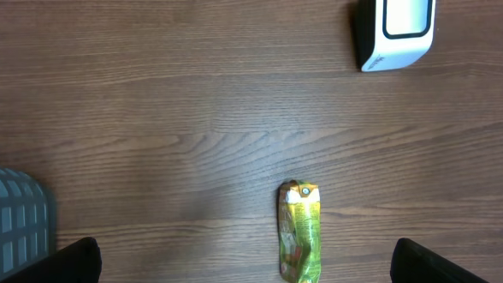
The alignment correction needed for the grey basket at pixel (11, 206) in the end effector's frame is 24 centimetres to the left and 10 centimetres down.
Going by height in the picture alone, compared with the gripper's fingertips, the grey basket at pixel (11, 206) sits higher.
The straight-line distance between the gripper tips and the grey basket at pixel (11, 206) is 30 centimetres.
